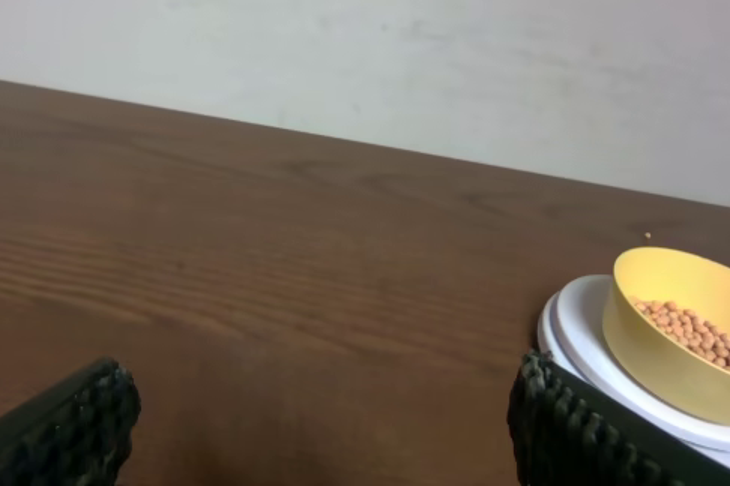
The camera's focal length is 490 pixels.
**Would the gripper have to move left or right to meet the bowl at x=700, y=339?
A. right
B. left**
A.

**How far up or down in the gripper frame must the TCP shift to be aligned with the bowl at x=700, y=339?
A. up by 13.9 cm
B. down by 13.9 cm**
B.

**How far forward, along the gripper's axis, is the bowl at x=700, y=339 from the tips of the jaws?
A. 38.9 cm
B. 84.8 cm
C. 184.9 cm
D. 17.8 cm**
D.

